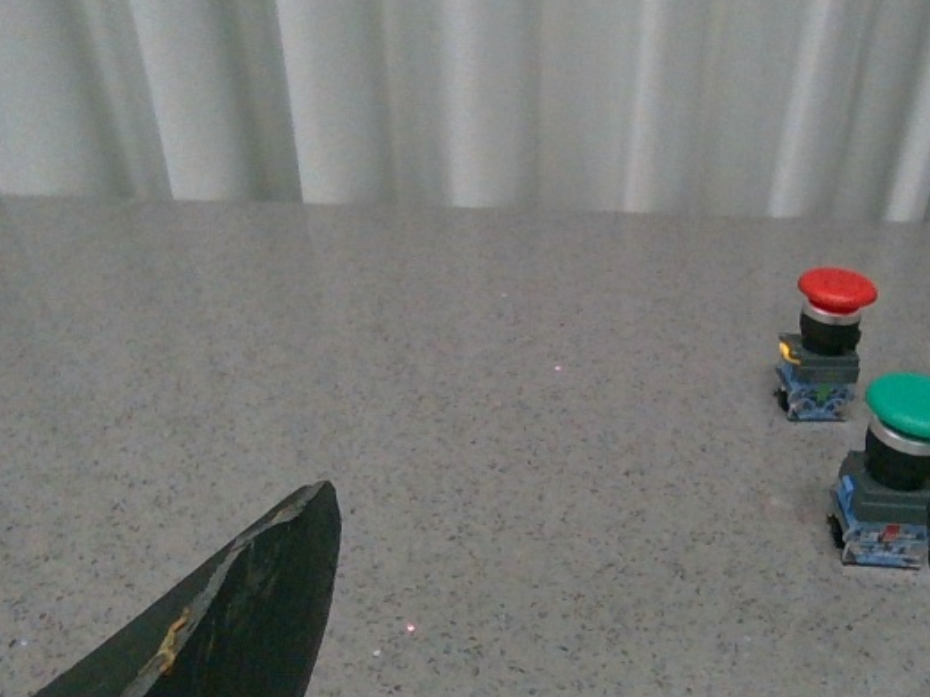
Question: If this photo were flipped upside down, would the red button located at (836,292) appear above the green button located at (916,404)?
a) no b) yes
Answer: a

Question: If someone blew on the green button located at (916,404) from the side facing the middle of the photo, which way would it drift in the image, right or left?
a) left b) right
Answer: b

Question: Scanning the photo bottom row first and moving up, which gets encountered later, the green button located at (916,404) or the red button located at (836,292)?
a) the green button b) the red button
Answer: b

